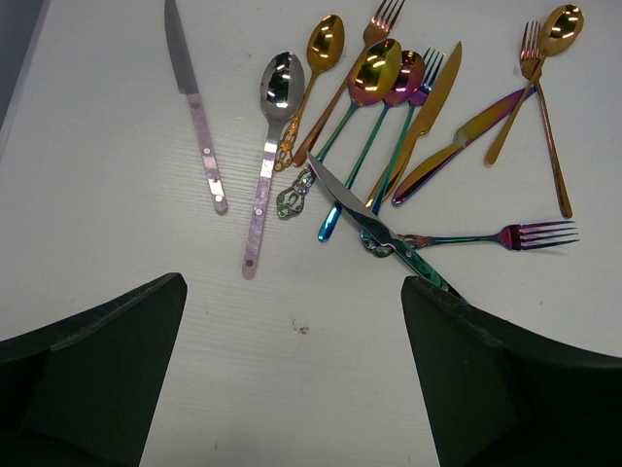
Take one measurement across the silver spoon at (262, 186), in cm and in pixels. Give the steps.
Actual span: about 20.8 cm
Edges: (244, 277), (289, 53)
Apparent span = sqrt((289 - 244)^2 + (277 - 53)^2) = 228 px
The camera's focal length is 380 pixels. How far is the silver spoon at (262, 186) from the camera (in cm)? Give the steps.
Depth = focal length * actual span / apparent span = 380 * 20.8 / 228 = 34.7 cm
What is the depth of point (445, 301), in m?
0.111
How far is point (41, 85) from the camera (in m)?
0.343
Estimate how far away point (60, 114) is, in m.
0.340
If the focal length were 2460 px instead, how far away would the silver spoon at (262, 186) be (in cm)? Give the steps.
Depth = focal length * actual span / apparent span = 2460 * 20.8 / 228 = 224.4 cm
